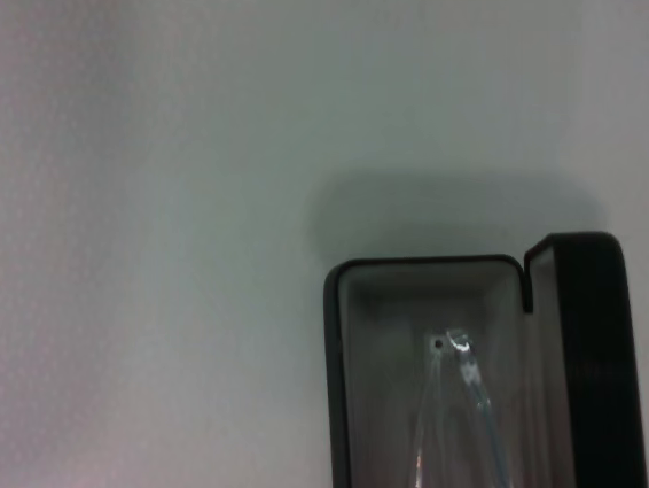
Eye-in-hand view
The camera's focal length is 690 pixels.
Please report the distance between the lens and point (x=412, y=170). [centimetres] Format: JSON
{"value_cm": 23.9}

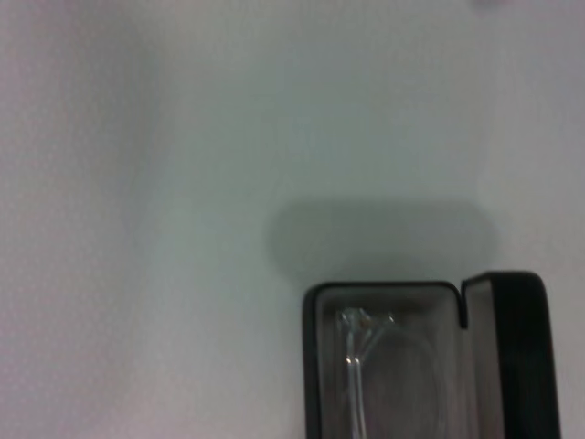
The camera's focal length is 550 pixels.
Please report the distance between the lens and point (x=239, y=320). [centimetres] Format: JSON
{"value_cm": 22.4}

